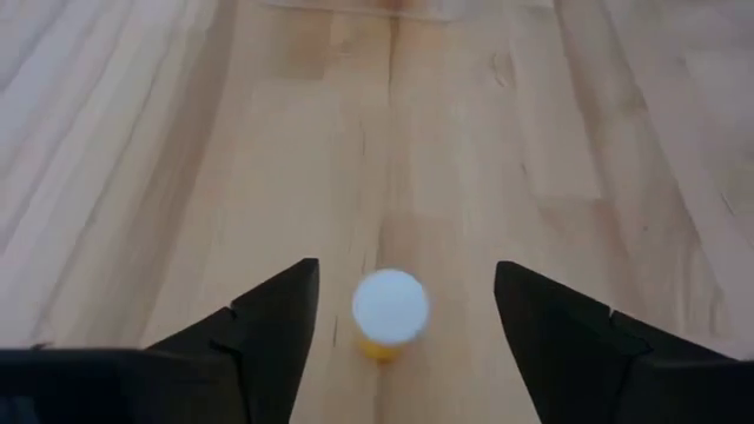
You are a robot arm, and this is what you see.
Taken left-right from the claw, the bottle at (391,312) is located 6 millimeters left.
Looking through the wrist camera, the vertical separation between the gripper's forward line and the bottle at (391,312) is 20 millimeters down.
